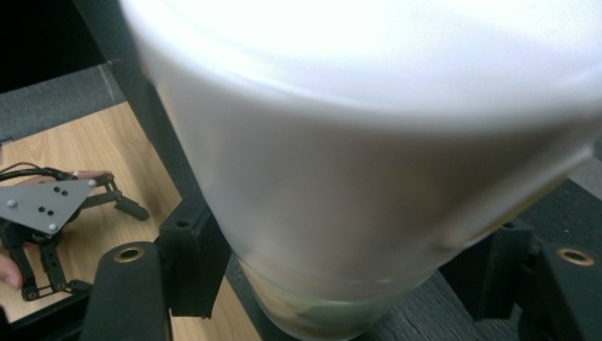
Relative to pixel (36, 290), how far back does the wooden table at (44, 149) sit?
=> 156 millimetres
What is the true 3D distance from the wooden table at (44, 149) to pixel (166, 152)?
=> 388 millimetres
Is the distance from the camera to pixel (84, 81) greater than the distance to pixel (74, 255)? (yes/no)
=> yes
Which is nearer to the camera, would you say: pixel (47, 203) or pixel (166, 152)?
=> pixel (166, 152)
Distance of pixel (27, 151) from the lens?
=> 452 millimetres
Please verify whether the lens is less than 64 millimetres from pixel (447, 326). (yes/no)
=> no
